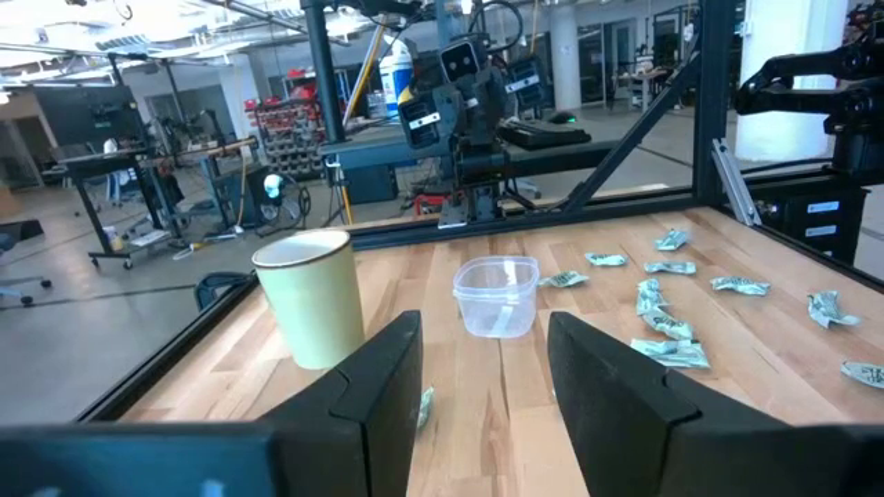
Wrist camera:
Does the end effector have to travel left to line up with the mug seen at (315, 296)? Yes.
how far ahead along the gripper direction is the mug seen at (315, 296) 265 millimetres.
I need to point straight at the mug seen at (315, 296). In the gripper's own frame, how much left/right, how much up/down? Left by 128 millimetres; down by 117 millimetres.
